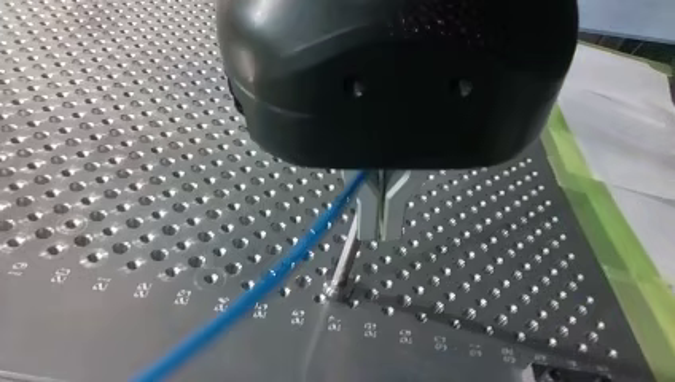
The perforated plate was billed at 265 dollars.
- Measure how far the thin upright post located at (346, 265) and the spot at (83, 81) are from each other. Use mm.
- 259 mm
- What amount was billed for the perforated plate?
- 265 dollars
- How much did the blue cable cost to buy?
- The photo can't tell me what the cable cost.
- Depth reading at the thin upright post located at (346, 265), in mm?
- 261 mm
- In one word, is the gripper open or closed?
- Closed
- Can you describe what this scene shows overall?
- A dark, rounded device with small pale jaws beneath it hangs over a grey metal plate covered in rows of holes. A blue cable runs from near the jaws toward the bottom left, and a thin metal post stands on the plate. A green strip runs along the plate's right edge, with a pale surface beyond it.
